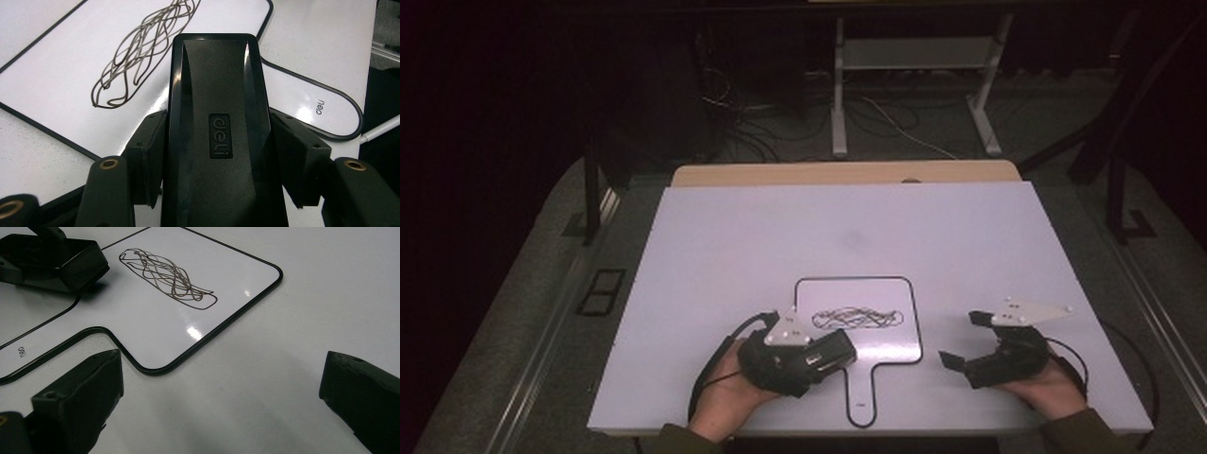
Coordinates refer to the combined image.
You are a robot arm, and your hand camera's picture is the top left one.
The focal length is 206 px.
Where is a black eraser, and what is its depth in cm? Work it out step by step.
Pixel: (214, 137)
Edges: (168, 129), (270, 129)
Size in pixels = 270 - 168 = 102 px
Real size ≈ 4.2 cm
Distance = focal length × real size / size in pixels = 206 × 4.2 / 102 = 8.5 cm
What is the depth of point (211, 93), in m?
0.09
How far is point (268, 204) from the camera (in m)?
0.07
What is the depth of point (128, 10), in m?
0.19
